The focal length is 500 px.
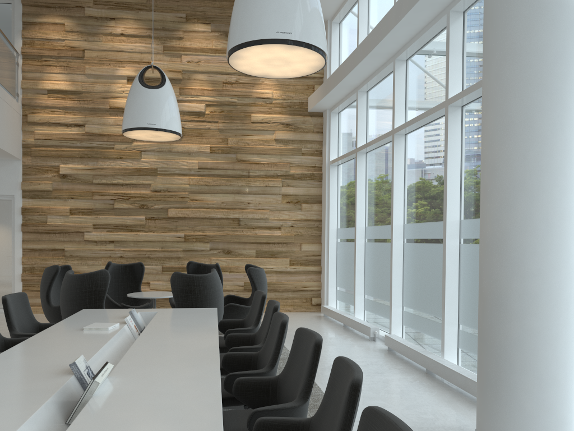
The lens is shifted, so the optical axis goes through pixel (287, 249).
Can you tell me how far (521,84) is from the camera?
11.0 feet

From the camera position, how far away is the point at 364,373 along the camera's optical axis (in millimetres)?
5796

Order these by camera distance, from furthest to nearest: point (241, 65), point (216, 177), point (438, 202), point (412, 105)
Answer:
point (216, 177) > point (412, 105) > point (438, 202) > point (241, 65)

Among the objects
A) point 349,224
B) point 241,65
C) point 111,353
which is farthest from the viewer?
point 349,224

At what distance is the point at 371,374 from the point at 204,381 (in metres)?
3.35

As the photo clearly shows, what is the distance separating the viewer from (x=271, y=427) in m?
2.53

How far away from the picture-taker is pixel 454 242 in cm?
582

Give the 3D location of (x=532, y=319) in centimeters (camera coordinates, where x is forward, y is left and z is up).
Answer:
(335, -166, -47)

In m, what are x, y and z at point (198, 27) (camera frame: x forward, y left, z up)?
(10.34, 1.85, 4.62)

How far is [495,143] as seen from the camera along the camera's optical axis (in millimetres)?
3507

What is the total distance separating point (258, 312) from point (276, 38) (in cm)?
269

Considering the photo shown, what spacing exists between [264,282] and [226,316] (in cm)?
79

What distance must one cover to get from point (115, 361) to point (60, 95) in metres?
8.14

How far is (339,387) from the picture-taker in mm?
2323

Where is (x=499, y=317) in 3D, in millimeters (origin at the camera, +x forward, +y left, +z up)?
(3485, -1487, -472)

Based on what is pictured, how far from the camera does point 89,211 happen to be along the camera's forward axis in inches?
401

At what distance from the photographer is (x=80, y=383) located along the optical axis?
292cm

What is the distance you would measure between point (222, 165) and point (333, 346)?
16.1ft

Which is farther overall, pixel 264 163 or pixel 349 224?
pixel 264 163

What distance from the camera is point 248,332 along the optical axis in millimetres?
5156

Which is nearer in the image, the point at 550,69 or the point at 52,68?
the point at 550,69

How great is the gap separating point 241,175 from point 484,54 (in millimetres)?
7270

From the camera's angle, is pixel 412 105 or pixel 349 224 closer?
pixel 412 105
